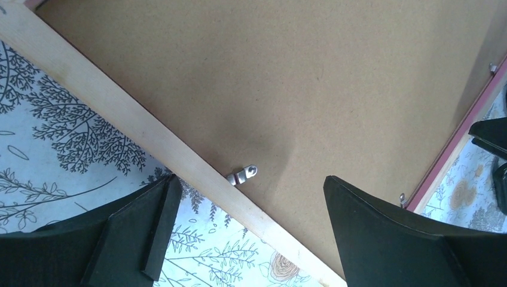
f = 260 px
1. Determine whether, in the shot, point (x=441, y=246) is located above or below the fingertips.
In the shot, point (x=441, y=246) is below the fingertips.
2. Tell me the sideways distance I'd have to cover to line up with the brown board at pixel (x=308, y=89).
Should be 0.040m right.
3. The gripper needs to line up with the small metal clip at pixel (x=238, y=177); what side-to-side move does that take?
It comes to 0.008m left.
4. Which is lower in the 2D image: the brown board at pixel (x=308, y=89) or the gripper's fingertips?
In the 2D image, the gripper's fingertips appear lower than the brown board at pixel (x=308, y=89).
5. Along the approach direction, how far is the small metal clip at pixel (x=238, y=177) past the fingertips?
The small metal clip at pixel (x=238, y=177): 0.008m.
